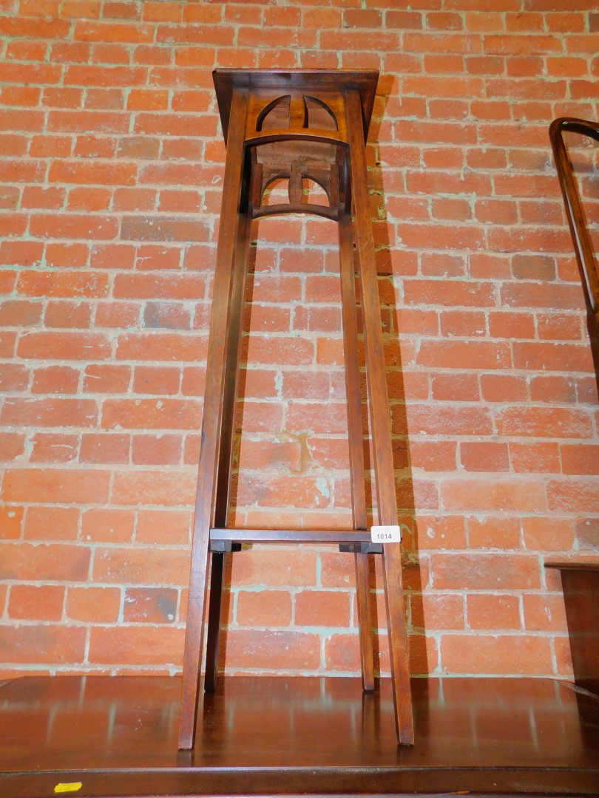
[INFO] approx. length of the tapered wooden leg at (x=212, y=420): 101.4 cm
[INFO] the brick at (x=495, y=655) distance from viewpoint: 133.5 cm
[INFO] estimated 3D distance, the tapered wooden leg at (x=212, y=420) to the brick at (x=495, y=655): 74.3 cm
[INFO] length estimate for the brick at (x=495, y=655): 21.3 cm
